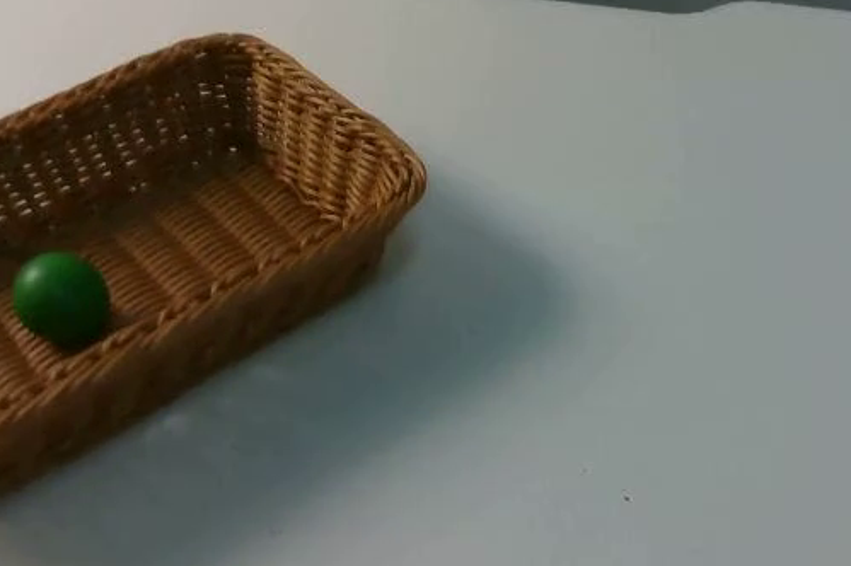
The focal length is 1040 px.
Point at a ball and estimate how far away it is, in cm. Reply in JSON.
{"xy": [60, 297], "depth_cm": 48.4}
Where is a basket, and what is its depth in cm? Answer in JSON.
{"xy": [333, 106], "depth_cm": 54.4}
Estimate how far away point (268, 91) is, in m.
0.581
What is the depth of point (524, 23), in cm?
71.4
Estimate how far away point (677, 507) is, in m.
0.448
